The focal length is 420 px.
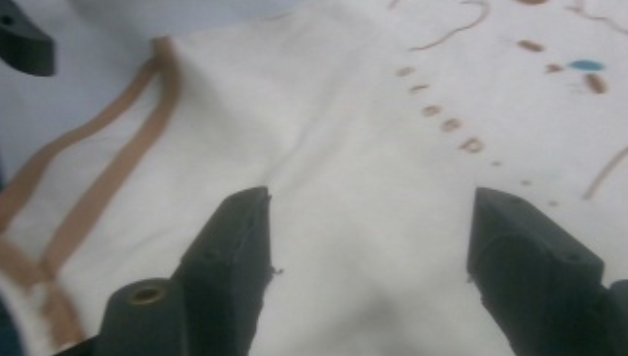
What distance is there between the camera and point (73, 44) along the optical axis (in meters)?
0.267

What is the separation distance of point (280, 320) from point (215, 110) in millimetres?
117

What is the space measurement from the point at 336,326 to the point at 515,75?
6.21 inches

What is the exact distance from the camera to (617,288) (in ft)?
0.211

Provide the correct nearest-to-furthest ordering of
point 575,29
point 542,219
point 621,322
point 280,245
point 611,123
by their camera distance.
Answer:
point 621,322 → point 542,219 → point 280,245 → point 611,123 → point 575,29

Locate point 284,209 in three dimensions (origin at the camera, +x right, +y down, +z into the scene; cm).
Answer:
(-1.2, 1.3, 17.6)

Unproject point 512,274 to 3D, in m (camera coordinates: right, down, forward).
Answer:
(0.039, 0.019, 0.079)

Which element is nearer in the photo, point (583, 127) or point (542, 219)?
point (542, 219)

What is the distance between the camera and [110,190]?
191 millimetres

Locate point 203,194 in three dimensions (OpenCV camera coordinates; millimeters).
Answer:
(-48, 7, 186)

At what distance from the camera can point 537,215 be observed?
3.23 inches

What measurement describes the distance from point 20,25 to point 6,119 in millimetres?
87

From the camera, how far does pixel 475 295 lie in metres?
0.147

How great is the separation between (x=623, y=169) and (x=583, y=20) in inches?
4.30

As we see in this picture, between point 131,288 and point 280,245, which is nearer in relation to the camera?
point 131,288

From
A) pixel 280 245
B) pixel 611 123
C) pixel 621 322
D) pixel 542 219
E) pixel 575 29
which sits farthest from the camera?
pixel 575 29

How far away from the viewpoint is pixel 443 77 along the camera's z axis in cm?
21.6

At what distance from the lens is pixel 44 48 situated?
0.557ft

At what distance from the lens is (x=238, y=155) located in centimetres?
19.8

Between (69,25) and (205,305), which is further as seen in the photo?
(69,25)

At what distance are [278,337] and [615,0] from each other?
26.9 centimetres

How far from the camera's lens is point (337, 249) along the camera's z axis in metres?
0.163
